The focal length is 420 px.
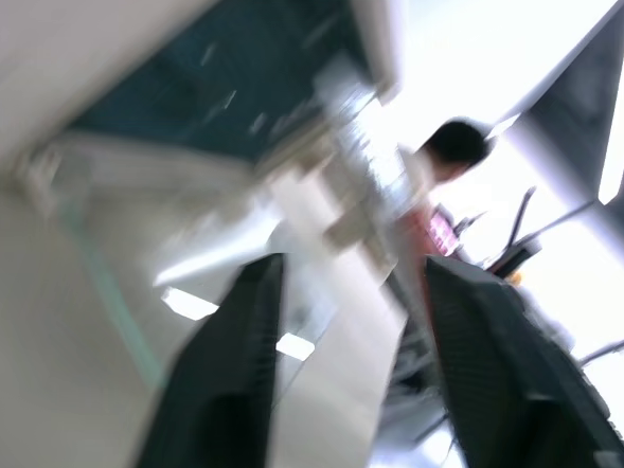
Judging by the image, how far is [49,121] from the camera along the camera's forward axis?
6.96 inches

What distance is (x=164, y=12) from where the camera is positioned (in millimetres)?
157

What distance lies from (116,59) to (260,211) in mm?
247

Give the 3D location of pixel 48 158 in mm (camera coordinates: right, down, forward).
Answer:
(-120, -34, 190)

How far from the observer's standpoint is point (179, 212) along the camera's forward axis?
0.296 m

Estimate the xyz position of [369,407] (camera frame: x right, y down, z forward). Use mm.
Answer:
(56, 171, 408)

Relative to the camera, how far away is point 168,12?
0.518 ft

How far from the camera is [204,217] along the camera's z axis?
1.054 ft

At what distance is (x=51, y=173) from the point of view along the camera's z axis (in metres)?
0.195

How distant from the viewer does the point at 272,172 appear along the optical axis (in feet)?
1.412

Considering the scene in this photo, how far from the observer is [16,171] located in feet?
0.621

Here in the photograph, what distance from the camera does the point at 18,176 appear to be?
0.190 metres

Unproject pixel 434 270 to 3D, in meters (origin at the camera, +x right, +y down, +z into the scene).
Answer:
(0.027, 0.008, 0.092)
